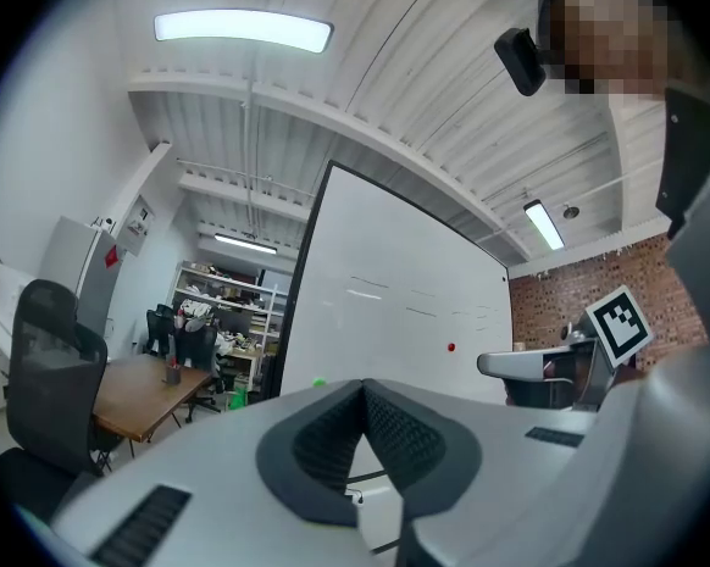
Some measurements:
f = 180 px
**Question:** What depth does the camera see the surface at x=347, y=271 at? Reply in plain English.
**Answer:** That's 0.54 meters.

**Question:** I need the actual distance from the surface at x=337, y=156 to the surface at x=284, y=205, not the on-screen one. Reply in plain English.
**Answer:** 1.35 meters

**Question:** What is the distance between the camera and the surface at x=431, y=310? Reply in plain English.
**Answer:** Around 0.66 meters.

**Question:** I need to know: is the surface at x=284, y=205 over 7 meters from the camera? (yes/no)
**Answer:** No.

**Question:** Camera-to-surface at x=516, y=305 range? Reply in plain English.
**Answer:** It's roughly 3.08 meters from the lens.

**Question:** Could you tell me how far apart the surface at x=519, y=294 and the surface at x=516, y=305 really are? Reply in plain English.
**Answer:** Close to 0.24 meters.

